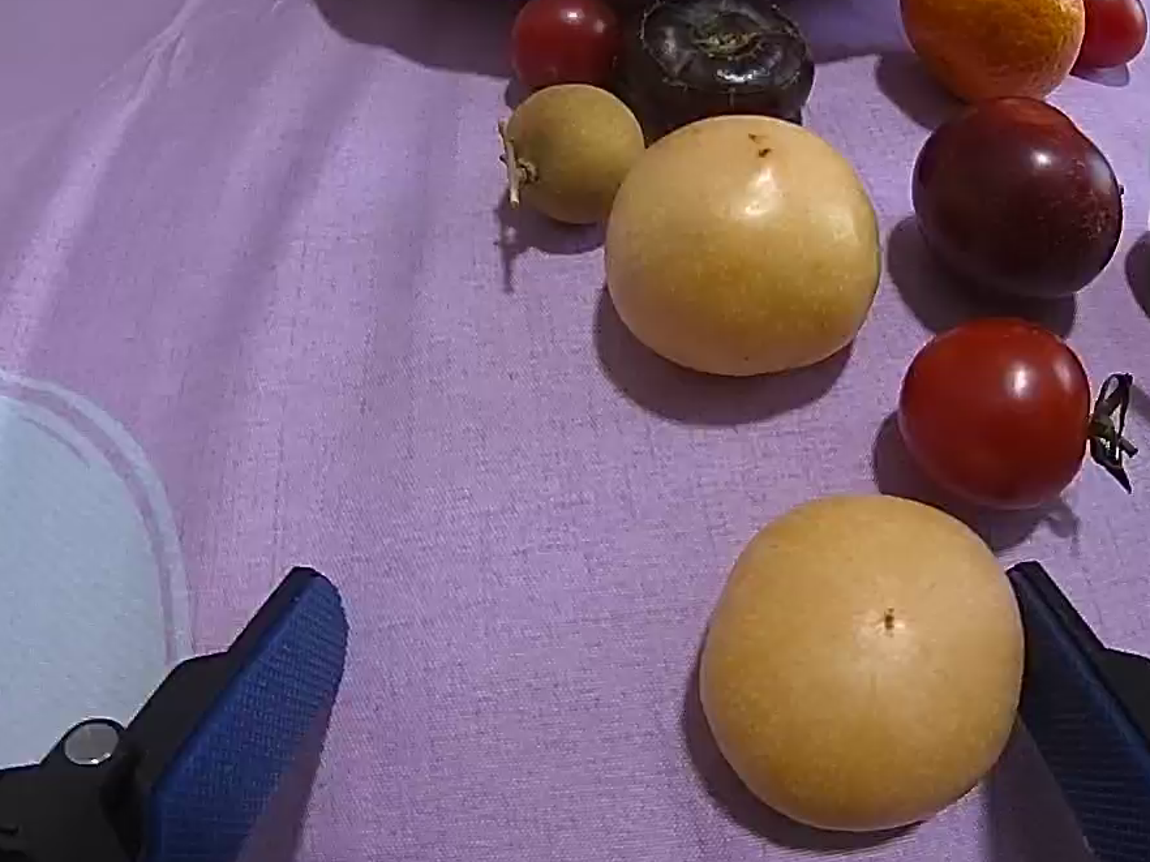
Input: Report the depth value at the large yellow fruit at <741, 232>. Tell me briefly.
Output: Roughly 11.7 cm.
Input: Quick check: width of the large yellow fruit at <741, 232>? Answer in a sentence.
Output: My estimate is 4.4 cm.
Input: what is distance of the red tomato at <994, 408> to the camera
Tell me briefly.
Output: Looks like 10.9 cm.
